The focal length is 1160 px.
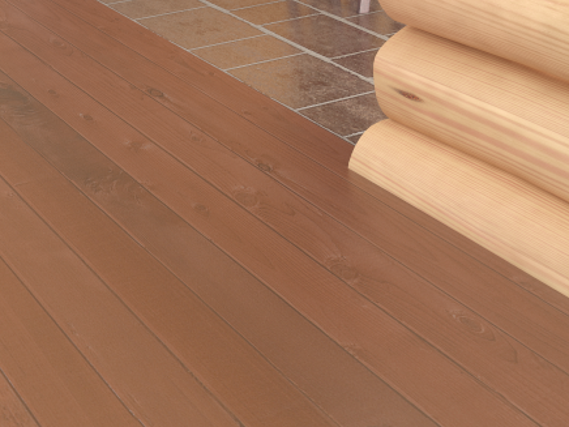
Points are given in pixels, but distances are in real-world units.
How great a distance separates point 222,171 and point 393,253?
0.74m

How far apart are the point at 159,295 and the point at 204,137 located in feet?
3.52

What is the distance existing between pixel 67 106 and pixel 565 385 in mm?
2262

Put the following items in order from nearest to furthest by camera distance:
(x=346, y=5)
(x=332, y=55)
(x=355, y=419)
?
(x=355, y=419), (x=332, y=55), (x=346, y=5)

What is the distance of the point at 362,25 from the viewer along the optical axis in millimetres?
5236

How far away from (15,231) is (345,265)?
38.8 inches

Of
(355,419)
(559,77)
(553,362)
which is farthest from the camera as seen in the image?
(559,77)

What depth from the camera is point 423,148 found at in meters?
3.67

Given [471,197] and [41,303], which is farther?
[471,197]

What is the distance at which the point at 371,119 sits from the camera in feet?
13.9

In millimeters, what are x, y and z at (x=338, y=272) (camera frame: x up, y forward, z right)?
(-159, 3253, 147)

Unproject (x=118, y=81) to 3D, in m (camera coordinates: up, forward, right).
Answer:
(0.53, 4.57, -0.66)

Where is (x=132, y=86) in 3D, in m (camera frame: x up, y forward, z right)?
(0.50, 4.52, -0.60)

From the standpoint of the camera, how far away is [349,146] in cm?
402

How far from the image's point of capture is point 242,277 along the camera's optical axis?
10.6 ft

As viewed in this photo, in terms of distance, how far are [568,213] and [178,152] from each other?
1.36 metres

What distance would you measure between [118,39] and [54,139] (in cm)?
111

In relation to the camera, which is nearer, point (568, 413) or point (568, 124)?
point (568, 413)

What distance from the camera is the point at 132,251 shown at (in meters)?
3.33

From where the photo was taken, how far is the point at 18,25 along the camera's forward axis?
5.23 meters

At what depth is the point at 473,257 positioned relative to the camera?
11.0 feet

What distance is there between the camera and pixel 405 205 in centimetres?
362

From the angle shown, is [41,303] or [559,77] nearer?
[41,303]
